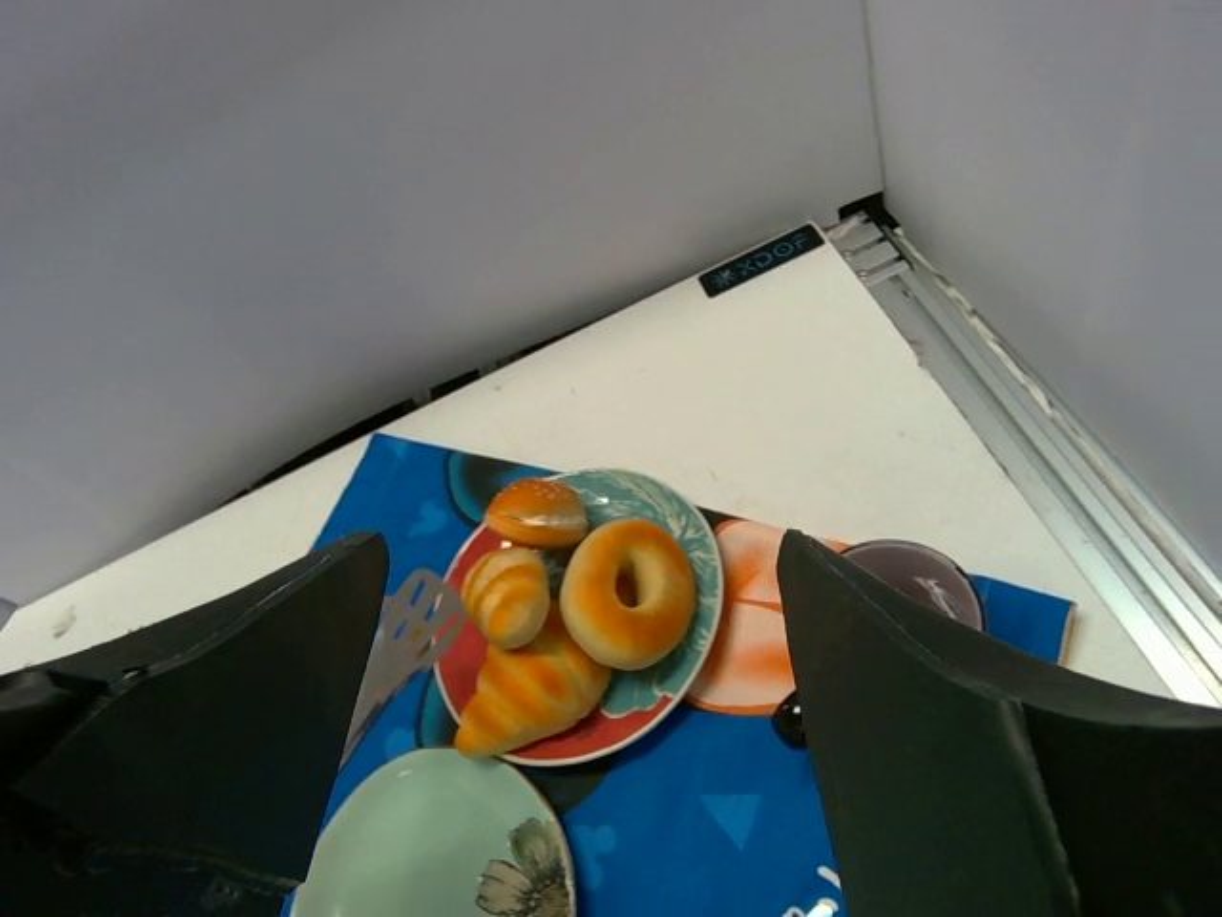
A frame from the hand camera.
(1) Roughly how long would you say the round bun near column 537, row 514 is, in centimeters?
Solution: 7.0 cm
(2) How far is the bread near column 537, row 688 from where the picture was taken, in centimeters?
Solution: 44.8 cm
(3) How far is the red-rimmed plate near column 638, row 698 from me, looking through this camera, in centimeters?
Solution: 46.7 cm
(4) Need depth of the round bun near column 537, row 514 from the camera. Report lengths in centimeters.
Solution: 49.9 cm
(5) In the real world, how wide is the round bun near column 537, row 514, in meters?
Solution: 0.046 m
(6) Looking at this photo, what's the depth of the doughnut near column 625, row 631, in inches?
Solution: 17.2 in
